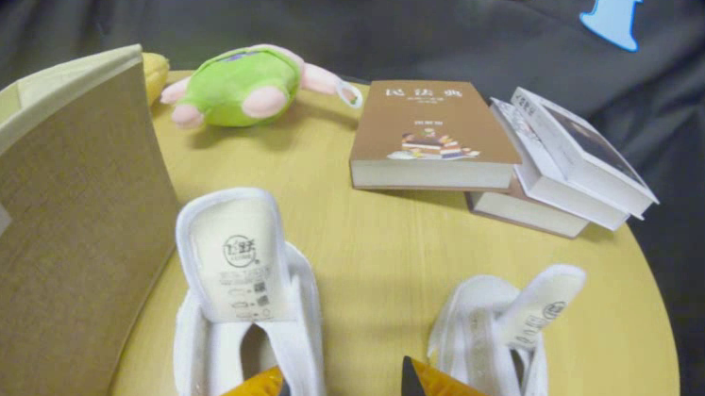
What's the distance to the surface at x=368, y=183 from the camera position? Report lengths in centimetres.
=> 32.2
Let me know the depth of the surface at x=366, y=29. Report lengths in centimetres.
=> 61.6
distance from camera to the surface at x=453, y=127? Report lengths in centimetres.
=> 34.9
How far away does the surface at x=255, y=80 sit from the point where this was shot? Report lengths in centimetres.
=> 29.8
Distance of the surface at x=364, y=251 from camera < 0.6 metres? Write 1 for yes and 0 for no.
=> 1
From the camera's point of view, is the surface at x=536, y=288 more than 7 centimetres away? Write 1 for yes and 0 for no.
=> 1
